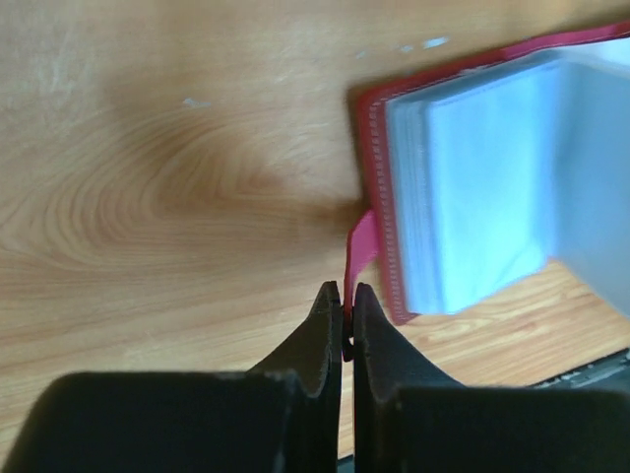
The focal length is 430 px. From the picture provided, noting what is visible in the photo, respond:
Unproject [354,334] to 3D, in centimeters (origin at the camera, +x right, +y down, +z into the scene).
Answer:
(0.9, 2.2, 9.6)

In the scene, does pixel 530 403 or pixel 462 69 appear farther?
pixel 462 69

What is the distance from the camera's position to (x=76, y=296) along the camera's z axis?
0.469ft

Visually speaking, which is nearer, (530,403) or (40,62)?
(530,403)

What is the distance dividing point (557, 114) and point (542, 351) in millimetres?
165

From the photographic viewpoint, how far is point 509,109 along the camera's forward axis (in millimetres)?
141

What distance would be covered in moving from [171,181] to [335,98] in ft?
0.188

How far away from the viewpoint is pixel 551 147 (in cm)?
15.4

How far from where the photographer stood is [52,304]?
0.142 meters

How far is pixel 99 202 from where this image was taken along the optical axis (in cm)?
13.1

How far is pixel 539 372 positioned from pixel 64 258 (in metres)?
0.270

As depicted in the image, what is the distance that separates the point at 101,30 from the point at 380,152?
8.5 cm

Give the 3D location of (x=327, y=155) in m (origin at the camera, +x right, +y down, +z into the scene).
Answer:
(0.004, -0.028, 0.146)

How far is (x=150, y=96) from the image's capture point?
12.2cm

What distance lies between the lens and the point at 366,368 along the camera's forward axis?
7.7cm

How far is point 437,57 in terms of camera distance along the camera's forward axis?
0.141 m

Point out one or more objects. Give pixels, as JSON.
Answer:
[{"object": "clear grey-blue plastic sleeves", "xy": [478, 187]}]

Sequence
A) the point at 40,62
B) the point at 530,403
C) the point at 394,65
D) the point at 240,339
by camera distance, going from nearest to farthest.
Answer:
the point at 530,403 → the point at 40,62 → the point at 394,65 → the point at 240,339
